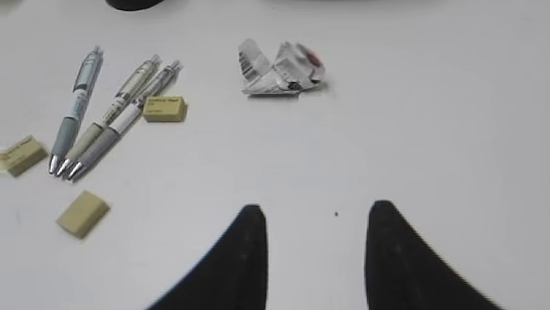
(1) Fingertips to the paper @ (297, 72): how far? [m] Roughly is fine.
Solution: Approx. 0.32 m
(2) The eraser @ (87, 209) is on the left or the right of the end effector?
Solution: Left
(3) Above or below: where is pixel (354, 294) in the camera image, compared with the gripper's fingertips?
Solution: Below
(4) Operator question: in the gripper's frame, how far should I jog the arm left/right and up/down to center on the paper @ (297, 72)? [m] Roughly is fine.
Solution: Left: 0.01 m; down: 0.05 m
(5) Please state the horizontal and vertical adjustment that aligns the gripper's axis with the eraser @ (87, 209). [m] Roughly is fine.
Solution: Left: 0.17 m; down: 0.13 m
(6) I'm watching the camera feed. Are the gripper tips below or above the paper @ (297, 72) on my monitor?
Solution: Below
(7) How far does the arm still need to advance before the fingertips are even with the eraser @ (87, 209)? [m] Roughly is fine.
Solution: Approx. 0.22 m
